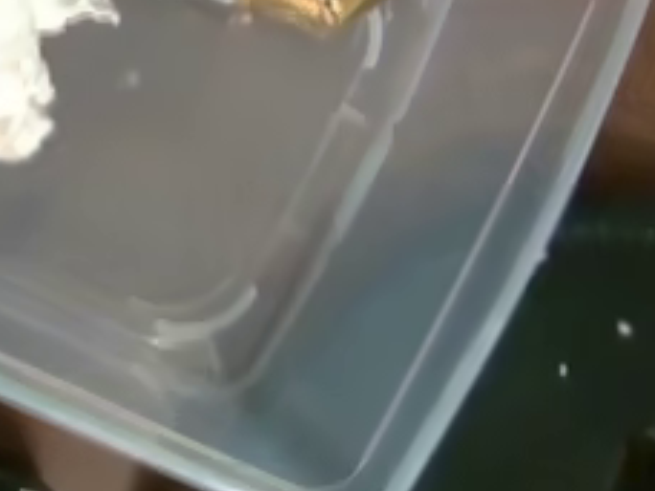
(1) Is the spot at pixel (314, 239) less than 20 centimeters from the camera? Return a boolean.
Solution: false
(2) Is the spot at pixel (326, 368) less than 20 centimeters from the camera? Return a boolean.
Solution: false
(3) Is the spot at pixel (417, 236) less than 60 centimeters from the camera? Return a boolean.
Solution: true
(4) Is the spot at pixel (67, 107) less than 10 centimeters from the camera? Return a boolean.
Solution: false
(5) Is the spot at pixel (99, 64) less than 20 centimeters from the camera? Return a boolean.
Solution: false
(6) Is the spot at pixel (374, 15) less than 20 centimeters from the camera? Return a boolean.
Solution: false
